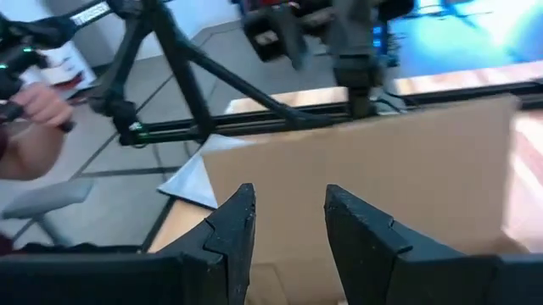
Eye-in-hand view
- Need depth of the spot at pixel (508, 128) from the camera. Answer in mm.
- 207 millimeters.
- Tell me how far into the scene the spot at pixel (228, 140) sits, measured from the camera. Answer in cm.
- 66.8 centimeters.
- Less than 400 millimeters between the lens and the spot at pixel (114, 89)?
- No.
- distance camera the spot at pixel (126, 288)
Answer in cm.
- 3.7 centimeters.
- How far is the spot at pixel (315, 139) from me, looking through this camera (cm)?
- 22.4 centimeters.
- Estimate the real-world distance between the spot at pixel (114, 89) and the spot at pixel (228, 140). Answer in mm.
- 320 millimeters.
